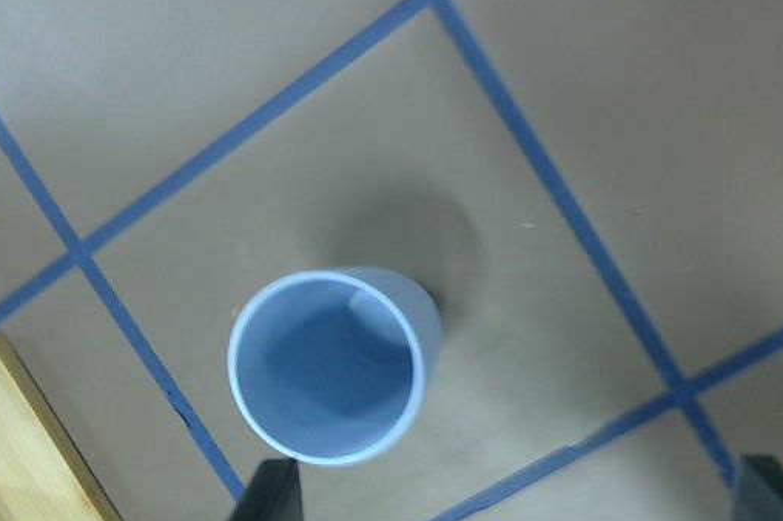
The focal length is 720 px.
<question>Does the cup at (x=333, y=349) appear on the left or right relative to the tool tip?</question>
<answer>Left, that's it.</answer>
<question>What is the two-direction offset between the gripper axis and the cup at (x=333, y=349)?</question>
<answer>Go 8.4 cm to the left and 3.0 cm down.</answer>
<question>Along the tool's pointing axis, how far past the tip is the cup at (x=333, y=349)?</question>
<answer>21.0 cm more.</answer>
